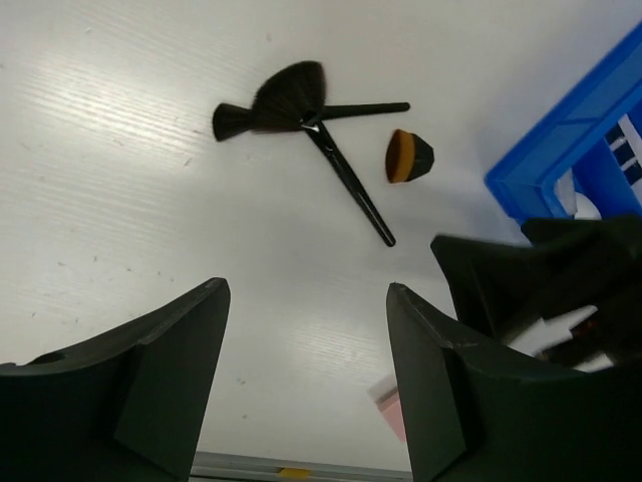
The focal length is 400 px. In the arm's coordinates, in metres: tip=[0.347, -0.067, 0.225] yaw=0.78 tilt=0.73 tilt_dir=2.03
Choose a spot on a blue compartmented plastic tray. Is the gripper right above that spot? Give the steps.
Blue compartmented plastic tray: pixel (567, 141)
Going straight down, the gripper lands at: (249, 218)
Gap right in the image ≈ 0.269 m
Gap up in the image ≈ 0.070 m
Image right, in the arm's axes = (cos(yaw), sin(yaw)) = (cos(0.78), sin(0.78)) = (0.711, 0.703)
Image up, in the arm's axes = (-sin(yaw), cos(yaw)) = (-0.703, 0.711)
Move = gap right · image right + gap up · image up = 0.269 · (0.711, 0.703) + 0.070 · (-0.703, 0.711) = (0.142, 0.239) m
Goal = tip + move = (0.347, -0.067) + (0.142, 0.239) = (0.489, 0.172) m
Distance to move = √(0.142² + 0.239²) = 0.278 m
Lined up (within 0.02 m)? 0.278 ≥ 0.02, so no
